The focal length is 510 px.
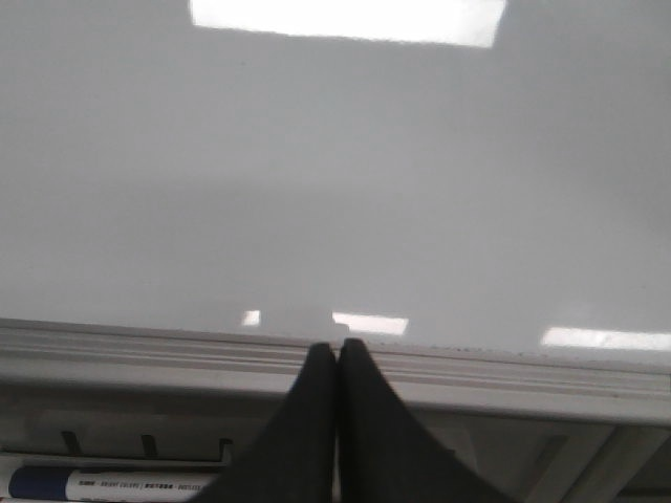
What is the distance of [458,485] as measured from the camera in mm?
64

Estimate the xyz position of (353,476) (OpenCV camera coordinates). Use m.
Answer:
(0.002, 0.036, 0.078)

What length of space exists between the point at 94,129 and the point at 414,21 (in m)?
0.12

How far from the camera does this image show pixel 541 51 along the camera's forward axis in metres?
0.20

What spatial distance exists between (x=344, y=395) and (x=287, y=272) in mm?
97

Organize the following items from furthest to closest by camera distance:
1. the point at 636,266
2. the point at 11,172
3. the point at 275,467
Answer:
the point at 636,266, the point at 11,172, the point at 275,467

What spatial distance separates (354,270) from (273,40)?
91 millimetres

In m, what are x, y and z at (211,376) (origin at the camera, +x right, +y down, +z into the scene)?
(-0.044, 0.047, 0.176)

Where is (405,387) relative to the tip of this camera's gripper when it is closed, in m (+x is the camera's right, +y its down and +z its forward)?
(0.022, 0.019, 0.061)

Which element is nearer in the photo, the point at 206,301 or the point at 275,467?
the point at 275,467

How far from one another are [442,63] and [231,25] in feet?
0.27

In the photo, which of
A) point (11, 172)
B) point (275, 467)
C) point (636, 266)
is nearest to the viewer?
point (275, 467)

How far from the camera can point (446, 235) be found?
193 millimetres

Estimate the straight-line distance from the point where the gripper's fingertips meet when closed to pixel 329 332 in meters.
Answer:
0.07

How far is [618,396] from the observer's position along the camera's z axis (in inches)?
7.21

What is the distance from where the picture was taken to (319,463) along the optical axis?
0.07 metres

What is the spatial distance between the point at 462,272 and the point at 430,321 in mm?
22

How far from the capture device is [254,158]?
0.19 meters

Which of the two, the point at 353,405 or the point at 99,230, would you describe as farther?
the point at 99,230

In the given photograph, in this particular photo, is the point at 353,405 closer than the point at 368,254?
Yes

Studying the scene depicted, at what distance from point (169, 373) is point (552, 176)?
0.520 feet

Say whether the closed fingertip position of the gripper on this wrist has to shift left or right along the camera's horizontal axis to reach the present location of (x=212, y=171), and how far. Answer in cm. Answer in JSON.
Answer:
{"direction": "left", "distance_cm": 4.7}

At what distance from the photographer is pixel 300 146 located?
0.19 metres

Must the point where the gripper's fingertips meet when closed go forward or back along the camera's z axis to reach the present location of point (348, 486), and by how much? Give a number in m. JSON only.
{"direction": "back", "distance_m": 0.027}

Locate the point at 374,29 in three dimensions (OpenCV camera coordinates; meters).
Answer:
(0.013, -0.080, 0.196)

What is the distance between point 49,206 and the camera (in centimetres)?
17.7

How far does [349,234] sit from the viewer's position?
0.620 ft
